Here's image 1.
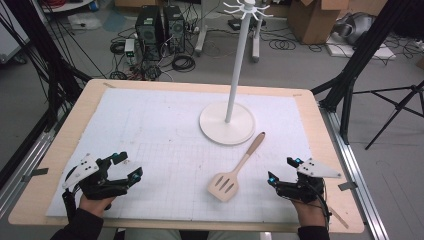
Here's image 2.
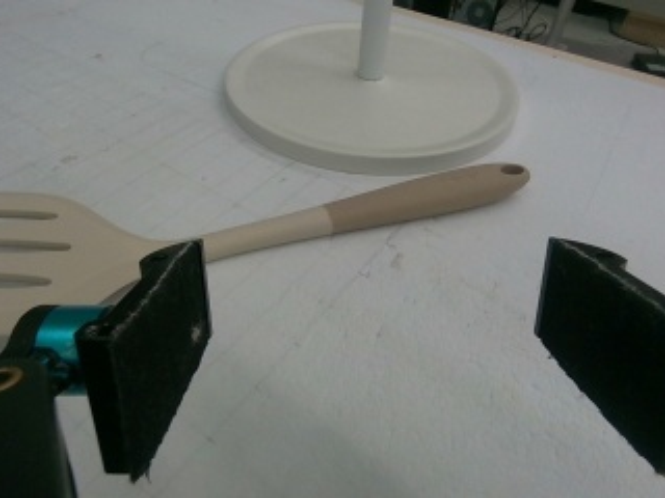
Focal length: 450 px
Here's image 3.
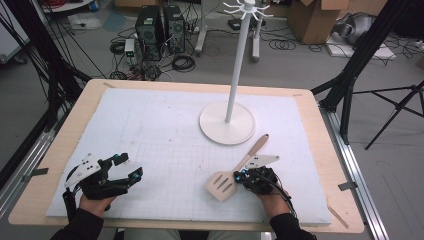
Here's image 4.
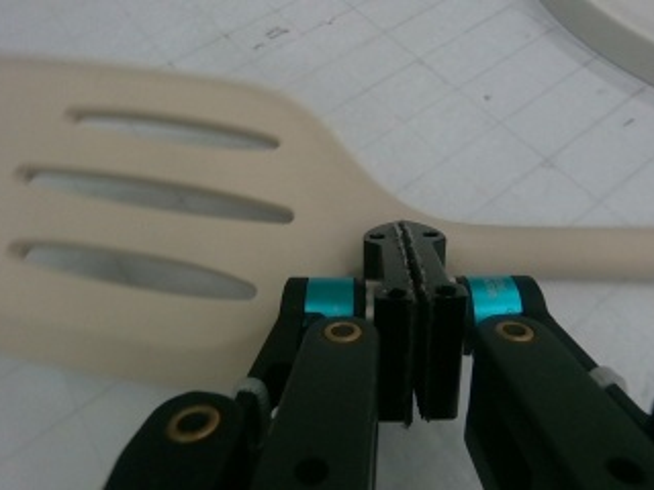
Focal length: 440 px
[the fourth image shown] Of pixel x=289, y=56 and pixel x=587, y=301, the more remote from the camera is pixel x=289, y=56.
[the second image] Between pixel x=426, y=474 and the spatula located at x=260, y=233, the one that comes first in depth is pixel x=426, y=474.
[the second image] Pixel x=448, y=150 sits 0.26 m from the camera.
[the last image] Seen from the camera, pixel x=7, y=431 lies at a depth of 0.11 m.
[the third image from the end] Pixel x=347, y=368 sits 0.17 m from the camera.
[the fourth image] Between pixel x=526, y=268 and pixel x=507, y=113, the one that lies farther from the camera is pixel x=507, y=113.
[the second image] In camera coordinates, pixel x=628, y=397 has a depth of 0.07 m.
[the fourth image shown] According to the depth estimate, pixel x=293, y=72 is 0.16 m from the camera.
